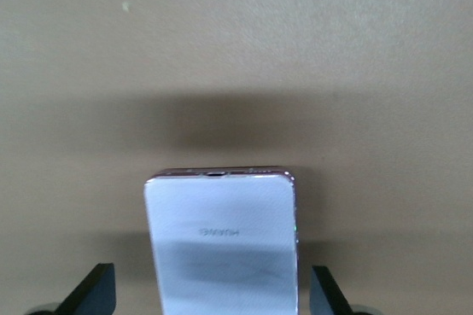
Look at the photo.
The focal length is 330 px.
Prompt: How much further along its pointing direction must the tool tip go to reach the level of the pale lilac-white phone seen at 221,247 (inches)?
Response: 0.2 inches

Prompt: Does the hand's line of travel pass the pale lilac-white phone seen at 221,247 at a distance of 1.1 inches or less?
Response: yes

